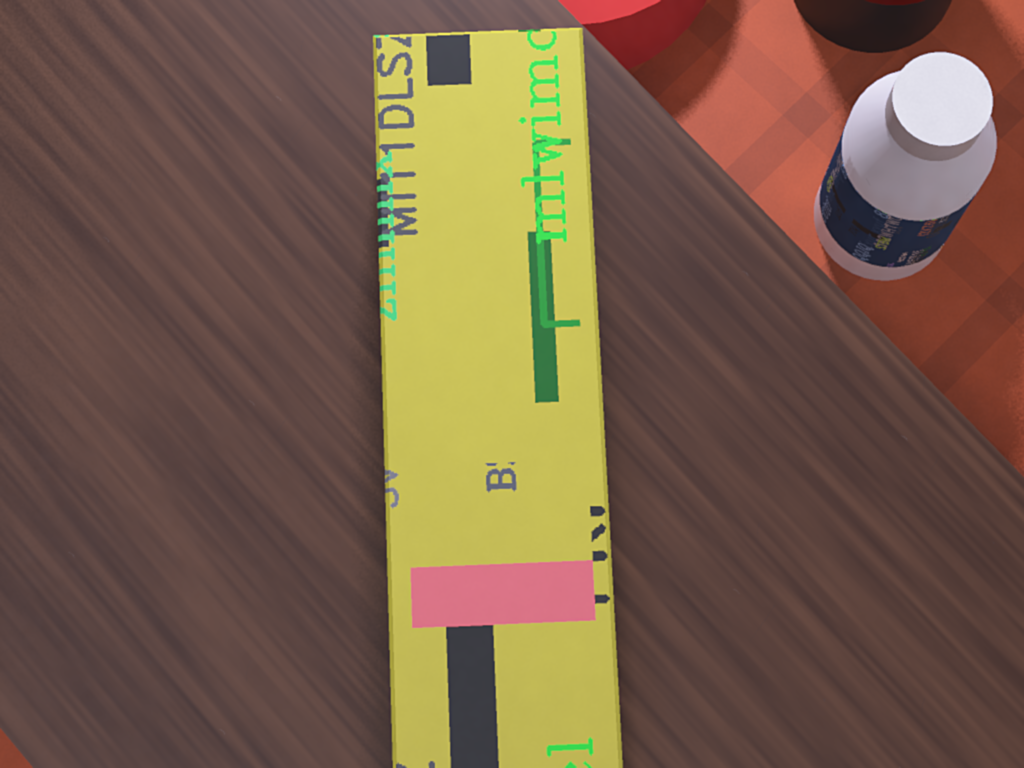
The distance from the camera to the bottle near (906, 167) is 0.639 m.
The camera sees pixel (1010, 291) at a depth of 0.720 m.
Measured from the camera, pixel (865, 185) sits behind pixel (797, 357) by 0.197 m.
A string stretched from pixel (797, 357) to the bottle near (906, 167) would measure 0.201 m.
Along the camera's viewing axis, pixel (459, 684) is 0.399 m out.
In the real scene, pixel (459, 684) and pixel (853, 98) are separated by 0.397 m, point to point.
